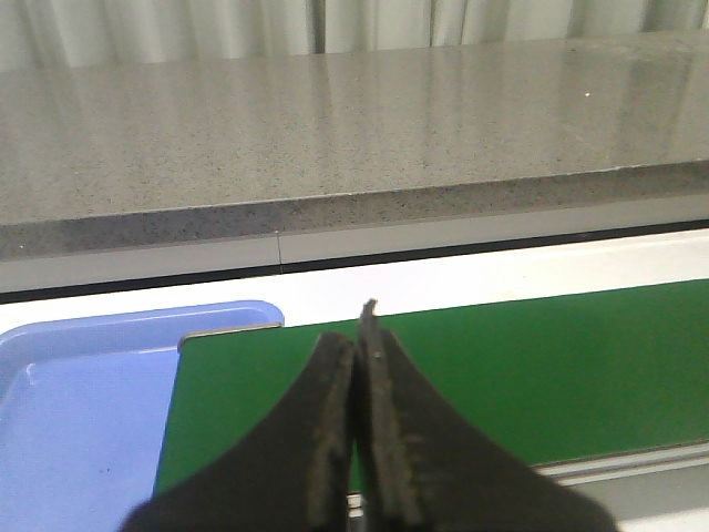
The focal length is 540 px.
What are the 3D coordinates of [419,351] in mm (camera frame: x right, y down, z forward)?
(48, 82, 405)

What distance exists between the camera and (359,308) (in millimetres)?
556

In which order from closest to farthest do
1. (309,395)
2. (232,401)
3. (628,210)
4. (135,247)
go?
(309,395) < (232,401) < (135,247) < (628,210)

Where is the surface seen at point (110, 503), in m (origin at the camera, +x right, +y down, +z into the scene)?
(-0.171, 0.183, 0.381)

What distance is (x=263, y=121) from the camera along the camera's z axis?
0.76 meters

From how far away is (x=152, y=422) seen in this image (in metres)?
0.44

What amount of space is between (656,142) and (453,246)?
0.27 metres

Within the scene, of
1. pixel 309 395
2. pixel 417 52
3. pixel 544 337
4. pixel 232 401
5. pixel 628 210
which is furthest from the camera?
pixel 417 52

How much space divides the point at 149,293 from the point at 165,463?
0.29 meters

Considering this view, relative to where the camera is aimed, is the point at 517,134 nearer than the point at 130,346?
No

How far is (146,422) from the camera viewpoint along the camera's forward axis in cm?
44.0

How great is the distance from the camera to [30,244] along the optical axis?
54.8cm

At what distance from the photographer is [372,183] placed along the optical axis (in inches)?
22.93

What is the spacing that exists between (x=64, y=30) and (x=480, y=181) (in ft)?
2.85

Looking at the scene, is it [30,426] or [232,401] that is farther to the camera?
[30,426]

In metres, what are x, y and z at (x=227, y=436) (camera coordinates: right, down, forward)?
(-0.081, 0.123, 0.346)

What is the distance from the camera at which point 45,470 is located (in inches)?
15.96

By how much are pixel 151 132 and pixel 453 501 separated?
0.76 metres

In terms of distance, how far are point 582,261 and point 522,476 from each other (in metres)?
0.59

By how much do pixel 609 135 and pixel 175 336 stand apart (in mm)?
545

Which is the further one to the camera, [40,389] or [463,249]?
[463,249]

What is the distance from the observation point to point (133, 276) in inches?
23.34

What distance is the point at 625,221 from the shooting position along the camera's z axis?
0.64 meters
